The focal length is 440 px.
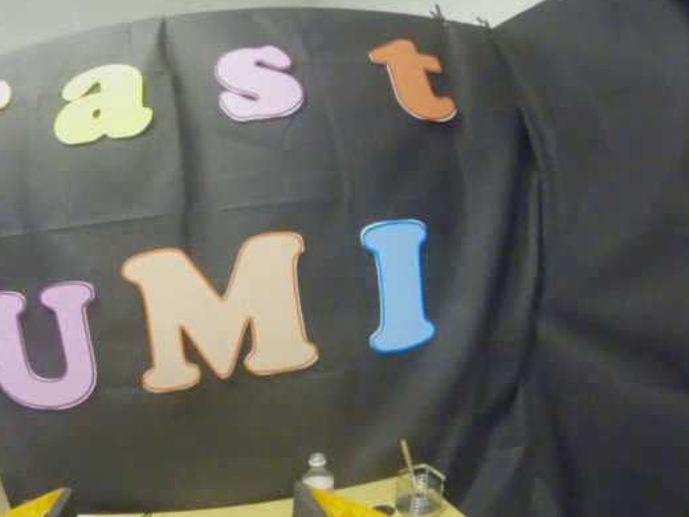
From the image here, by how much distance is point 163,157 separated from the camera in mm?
808

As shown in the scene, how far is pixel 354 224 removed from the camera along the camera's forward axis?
0.916 m

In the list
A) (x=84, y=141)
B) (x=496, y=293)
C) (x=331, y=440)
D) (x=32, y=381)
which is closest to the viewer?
(x=32, y=381)

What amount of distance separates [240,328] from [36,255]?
0.469m

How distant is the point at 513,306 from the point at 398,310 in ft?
1.101

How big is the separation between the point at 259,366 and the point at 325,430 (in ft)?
0.753

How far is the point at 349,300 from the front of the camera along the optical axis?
902 mm

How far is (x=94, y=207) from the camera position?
2.476ft

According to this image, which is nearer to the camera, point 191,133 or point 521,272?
point 191,133

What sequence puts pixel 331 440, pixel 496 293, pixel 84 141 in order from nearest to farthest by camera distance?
pixel 84 141 → pixel 331 440 → pixel 496 293

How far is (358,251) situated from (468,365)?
0.413 m

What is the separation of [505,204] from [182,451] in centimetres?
100.6

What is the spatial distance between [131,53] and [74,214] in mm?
472

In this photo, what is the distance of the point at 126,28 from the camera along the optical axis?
82.0 centimetres

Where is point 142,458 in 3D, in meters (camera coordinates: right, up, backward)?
(-0.404, -0.486, -0.734)

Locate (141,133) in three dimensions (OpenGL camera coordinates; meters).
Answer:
(-0.404, 0.319, -0.800)

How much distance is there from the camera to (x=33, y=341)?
0.685 metres

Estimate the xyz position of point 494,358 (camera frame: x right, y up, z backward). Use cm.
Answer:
(39.9, -25.8, -101.5)

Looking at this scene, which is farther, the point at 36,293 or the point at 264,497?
the point at 264,497

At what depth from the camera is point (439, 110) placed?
1.012 m

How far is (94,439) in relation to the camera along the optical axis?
704mm

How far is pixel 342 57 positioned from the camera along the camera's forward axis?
95.4cm

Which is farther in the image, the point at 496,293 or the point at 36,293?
the point at 496,293
